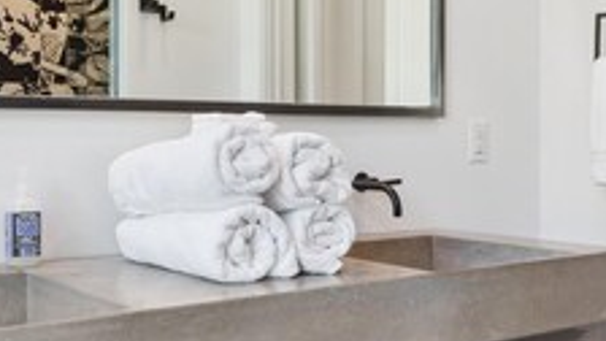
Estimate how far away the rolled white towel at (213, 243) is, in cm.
143.3
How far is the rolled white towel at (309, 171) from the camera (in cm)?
151.8
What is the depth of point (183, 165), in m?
1.469
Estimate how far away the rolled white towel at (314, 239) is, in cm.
149.6
